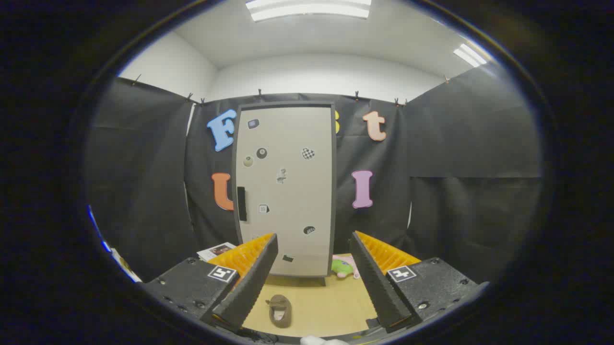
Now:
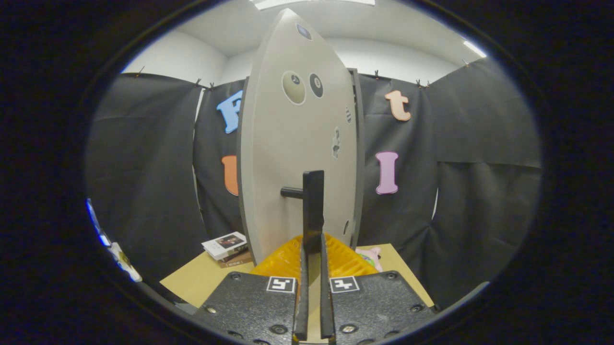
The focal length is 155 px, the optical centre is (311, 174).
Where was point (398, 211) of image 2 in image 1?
[373, 220]
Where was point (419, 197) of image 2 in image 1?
[392, 208]
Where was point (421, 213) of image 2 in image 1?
[396, 224]
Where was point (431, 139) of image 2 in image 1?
[405, 157]
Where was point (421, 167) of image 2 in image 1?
[393, 183]
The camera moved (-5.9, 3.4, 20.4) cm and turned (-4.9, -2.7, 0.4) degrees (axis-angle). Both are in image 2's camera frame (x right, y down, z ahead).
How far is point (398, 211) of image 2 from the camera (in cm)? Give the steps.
Match in image 1: (373, 220)
Lens distortion: too large to triangulate
Depth by eye ≈ 93.4 cm
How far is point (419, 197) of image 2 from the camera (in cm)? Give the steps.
Match in image 1: (392, 208)
Lens distortion: too large to triangulate
Depth by eye ≈ 90.3 cm
